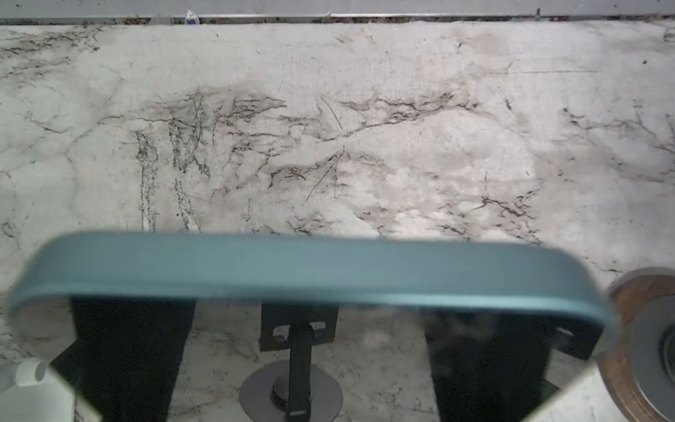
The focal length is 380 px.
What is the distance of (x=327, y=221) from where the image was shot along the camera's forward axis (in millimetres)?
247

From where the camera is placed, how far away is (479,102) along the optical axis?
0.28 m

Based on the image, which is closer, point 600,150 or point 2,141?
point 2,141

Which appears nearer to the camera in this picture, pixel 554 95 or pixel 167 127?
pixel 167 127

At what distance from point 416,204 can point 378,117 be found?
0.06m

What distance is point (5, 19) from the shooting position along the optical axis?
26.2 cm

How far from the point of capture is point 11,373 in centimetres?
19.0

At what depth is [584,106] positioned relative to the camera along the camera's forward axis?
0.939 feet

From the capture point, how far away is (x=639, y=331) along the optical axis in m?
0.25

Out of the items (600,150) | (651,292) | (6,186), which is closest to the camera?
(6,186)

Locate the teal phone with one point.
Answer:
(307, 270)

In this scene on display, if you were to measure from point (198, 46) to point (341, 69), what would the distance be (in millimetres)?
107

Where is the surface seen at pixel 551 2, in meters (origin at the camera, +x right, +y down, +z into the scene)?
(0.173, -0.162, 0.321)

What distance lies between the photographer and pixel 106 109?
243 millimetres

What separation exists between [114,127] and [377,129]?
183 millimetres

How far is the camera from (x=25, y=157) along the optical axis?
230mm

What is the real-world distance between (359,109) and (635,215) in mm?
193

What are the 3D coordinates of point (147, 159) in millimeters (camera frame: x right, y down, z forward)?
(-130, -33, 240)
